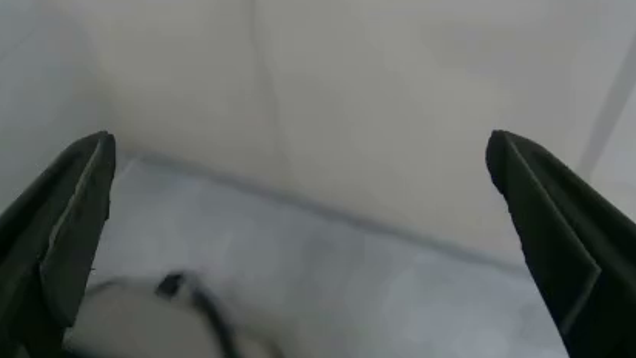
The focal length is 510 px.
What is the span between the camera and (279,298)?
860 millimetres

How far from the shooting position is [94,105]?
3.281 feet

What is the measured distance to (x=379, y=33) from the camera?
612 mm

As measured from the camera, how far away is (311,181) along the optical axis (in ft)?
3.084

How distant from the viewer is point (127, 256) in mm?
935

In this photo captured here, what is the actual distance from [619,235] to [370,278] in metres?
0.783

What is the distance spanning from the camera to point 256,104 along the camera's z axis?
813 mm

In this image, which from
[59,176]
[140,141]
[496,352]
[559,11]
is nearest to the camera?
[59,176]

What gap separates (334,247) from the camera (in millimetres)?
903

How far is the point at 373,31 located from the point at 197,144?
1.658 feet

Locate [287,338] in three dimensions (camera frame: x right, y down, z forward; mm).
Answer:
(-52, 254, 821)

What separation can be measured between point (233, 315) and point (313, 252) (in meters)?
0.174

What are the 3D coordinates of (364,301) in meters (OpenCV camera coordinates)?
(0.072, 0.197, 0.842)

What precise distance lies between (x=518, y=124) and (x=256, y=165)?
1.623 feet

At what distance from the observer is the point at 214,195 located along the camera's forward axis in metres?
0.991

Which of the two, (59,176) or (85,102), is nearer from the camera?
(59,176)

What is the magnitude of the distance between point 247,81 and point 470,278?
47.4 cm

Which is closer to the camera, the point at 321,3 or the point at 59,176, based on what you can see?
the point at 59,176

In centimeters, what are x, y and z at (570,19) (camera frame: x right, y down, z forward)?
(24.4, -15.6, 51.1)

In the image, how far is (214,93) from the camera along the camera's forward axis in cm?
83.3

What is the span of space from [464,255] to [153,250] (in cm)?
55.4

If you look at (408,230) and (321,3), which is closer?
(321,3)

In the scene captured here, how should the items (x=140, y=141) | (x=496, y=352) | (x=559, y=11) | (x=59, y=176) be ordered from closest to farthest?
(x=59, y=176) → (x=559, y=11) → (x=496, y=352) → (x=140, y=141)
